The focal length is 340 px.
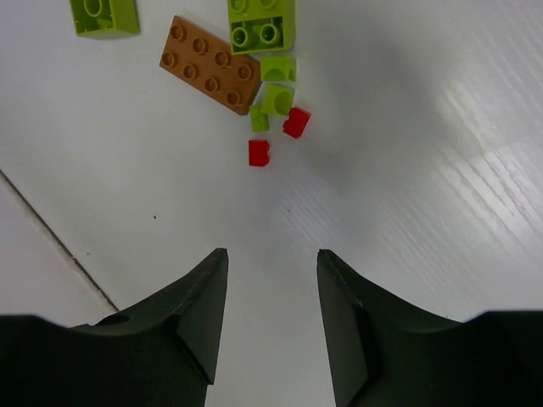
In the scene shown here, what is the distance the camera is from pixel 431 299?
0.204 m

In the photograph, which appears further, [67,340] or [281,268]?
[281,268]

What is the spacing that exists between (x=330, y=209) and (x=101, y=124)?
0.180 meters

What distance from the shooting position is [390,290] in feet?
0.693

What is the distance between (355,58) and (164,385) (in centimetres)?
17.3

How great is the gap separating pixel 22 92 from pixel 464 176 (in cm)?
32.3

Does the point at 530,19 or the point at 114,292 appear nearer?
the point at 530,19

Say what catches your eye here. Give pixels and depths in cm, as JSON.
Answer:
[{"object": "brown plates", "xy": [209, 64], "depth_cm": 19.5}]

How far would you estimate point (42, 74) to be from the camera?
9.85 inches

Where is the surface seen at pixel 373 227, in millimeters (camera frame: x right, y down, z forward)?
(58, 12, 203)

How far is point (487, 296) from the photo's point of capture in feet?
0.631

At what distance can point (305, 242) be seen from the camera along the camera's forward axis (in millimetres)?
221

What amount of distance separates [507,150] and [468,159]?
1.8cm

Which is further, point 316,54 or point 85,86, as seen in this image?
point 85,86

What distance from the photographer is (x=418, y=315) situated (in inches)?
2.97

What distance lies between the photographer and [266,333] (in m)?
0.256

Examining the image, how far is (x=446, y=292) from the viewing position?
0.200 metres

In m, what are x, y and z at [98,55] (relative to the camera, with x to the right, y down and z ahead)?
(-0.124, -0.106, 0.229)
